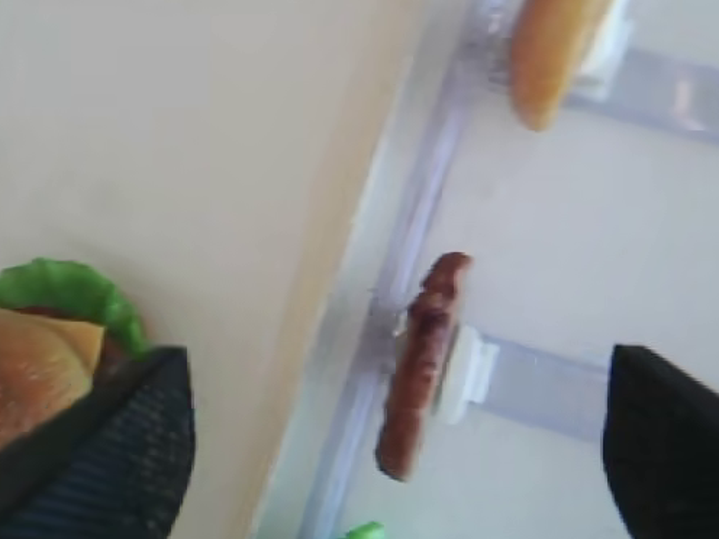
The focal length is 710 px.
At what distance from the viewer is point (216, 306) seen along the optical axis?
1.161ft

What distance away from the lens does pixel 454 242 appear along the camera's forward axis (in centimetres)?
33.8

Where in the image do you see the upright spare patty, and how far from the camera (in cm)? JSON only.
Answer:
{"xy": [418, 364], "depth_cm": 24.3}

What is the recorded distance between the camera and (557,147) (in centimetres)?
33.1

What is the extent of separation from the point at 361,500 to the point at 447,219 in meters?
0.14

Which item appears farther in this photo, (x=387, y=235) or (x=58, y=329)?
(x=387, y=235)

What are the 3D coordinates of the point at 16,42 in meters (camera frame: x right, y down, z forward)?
(-0.178, -0.118, 0.379)

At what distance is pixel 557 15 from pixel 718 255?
0.14 metres

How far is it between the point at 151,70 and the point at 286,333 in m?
0.15

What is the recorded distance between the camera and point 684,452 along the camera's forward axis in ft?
0.30

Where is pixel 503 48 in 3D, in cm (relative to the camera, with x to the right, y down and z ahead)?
(7.0, -10.7, 33.7)

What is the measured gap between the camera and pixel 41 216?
0.37 m

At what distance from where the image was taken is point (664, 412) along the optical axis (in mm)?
97

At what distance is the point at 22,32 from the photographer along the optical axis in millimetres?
378

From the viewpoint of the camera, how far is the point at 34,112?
1.230 feet

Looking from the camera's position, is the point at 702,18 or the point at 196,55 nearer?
the point at 702,18

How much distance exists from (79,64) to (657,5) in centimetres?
28.9
